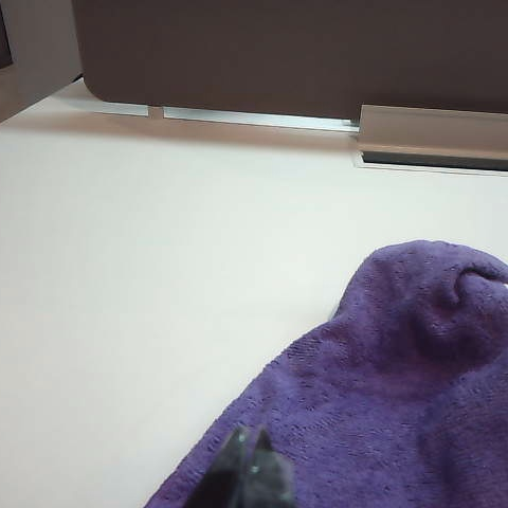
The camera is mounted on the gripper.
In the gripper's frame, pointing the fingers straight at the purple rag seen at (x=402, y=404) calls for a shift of 69 mm to the right and 134 mm down.
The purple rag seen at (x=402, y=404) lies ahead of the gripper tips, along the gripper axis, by 140 mm.
